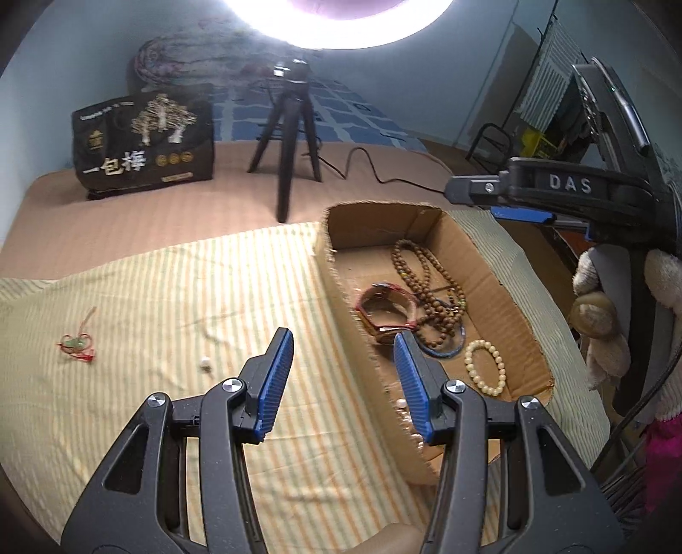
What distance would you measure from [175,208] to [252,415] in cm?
31.8

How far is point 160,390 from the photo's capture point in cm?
15.7

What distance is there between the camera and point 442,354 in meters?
0.24

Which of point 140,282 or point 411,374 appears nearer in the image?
point 411,374

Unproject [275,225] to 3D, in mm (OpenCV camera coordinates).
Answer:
(-83, -54, 316)

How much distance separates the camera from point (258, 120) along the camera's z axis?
564 mm

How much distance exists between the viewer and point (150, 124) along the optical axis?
0.24 m

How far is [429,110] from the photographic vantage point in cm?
158.1

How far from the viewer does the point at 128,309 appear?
18.8cm

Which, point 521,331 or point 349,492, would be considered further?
point 521,331

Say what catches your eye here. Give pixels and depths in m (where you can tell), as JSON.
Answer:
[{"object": "black tripod", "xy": [286, 141], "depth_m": 0.282}, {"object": "blue bangle", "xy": [443, 354]}, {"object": "cream bead bracelet", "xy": [486, 367]}, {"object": "cardboard box", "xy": [341, 294], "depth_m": 0.191}, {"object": "brown bead necklace", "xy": [422, 273]}, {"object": "red-corded green pendant", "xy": [77, 343]}]

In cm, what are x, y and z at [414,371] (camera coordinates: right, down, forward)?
(2.7, 3.8, 8.8)

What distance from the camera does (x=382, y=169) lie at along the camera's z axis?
0.47 meters

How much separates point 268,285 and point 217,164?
0.26 meters

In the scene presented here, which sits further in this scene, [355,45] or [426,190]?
[426,190]

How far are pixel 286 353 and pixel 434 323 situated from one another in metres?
0.20

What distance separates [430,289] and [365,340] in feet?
0.49

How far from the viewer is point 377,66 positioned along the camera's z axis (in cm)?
125.3
